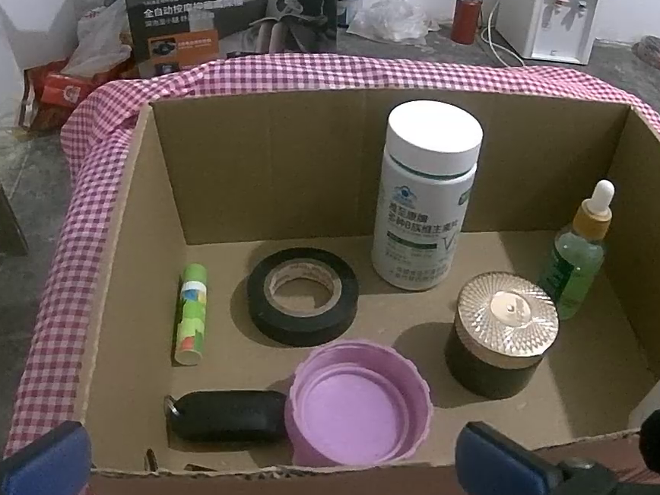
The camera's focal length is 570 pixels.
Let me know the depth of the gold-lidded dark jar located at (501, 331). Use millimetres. 294 mm
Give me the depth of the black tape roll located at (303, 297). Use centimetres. 35.7 cm
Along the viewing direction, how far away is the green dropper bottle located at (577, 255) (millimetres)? 308 mm
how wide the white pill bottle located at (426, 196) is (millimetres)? 53 mm
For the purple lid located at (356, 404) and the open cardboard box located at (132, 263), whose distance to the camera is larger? The purple lid
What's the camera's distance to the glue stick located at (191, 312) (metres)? 0.340 m
